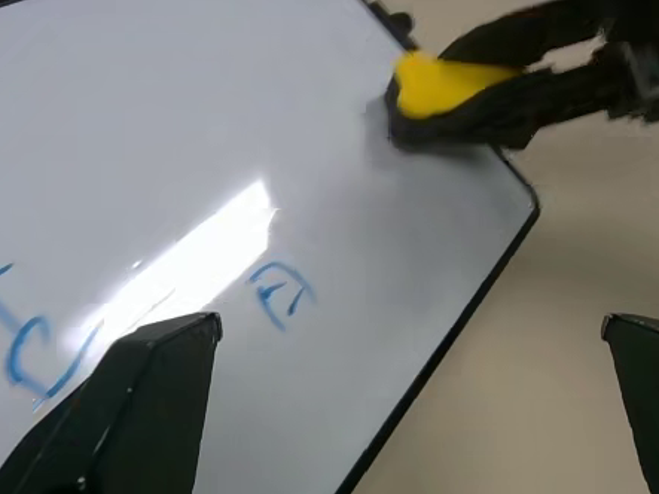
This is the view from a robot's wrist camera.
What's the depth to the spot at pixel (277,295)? About 21.4 cm
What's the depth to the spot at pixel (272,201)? About 22.9 cm
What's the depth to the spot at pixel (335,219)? About 24.1 cm
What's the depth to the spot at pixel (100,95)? About 21.2 cm
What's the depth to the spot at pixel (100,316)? About 18.0 cm
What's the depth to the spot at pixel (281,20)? About 27.4 cm
